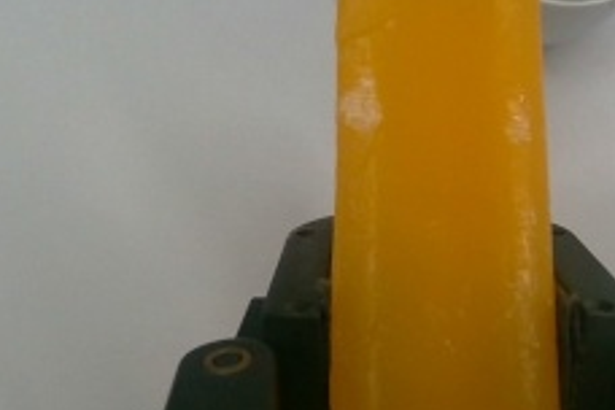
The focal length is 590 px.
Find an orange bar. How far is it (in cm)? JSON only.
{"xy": [443, 316], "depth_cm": 7.8}
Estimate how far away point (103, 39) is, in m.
0.238
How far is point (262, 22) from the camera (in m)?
0.241
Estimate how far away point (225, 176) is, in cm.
22.1
